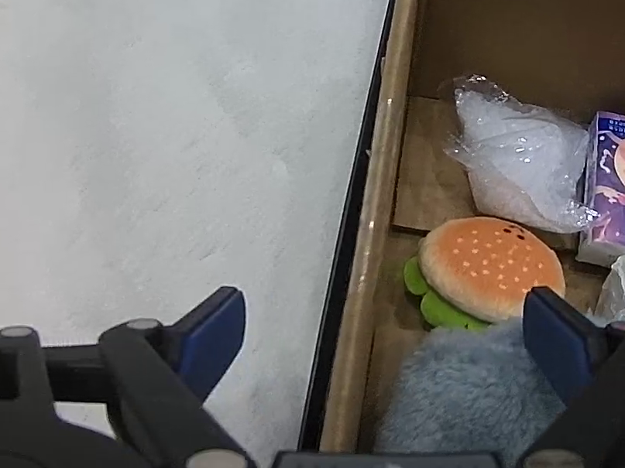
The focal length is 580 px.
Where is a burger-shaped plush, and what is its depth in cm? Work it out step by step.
Location: (472, 273)
Opposite edges: (410, 289), (551, 249)
Size in the image = sqrt((551 - 410)^2 + (289 - 249)^2) = 147 px
Physical size: about 5.7 cm
Depth = focal length * physical size / size in the image = 580 * 5.7 / 147 = 22.5 cm
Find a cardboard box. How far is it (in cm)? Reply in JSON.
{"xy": [580, 42], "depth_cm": 22.7}
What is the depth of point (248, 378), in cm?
22.4
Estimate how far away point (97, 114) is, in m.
0.290
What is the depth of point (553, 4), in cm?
21.2
